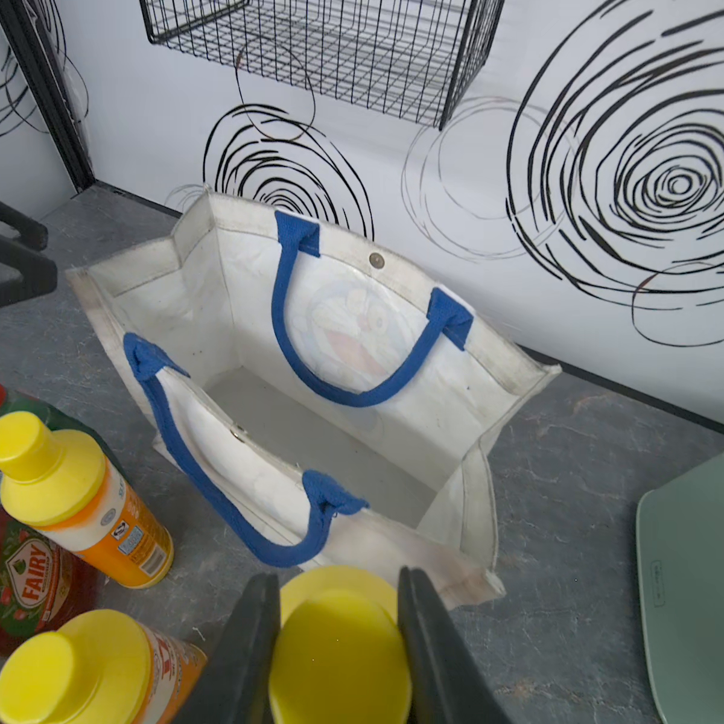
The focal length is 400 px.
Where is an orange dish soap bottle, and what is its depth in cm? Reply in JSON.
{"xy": [68, 493], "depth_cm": 23.1}
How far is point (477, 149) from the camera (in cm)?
47.5
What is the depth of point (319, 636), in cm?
7.7
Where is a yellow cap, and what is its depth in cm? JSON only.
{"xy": [76, 677], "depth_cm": 15.8}
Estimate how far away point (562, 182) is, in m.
0.46
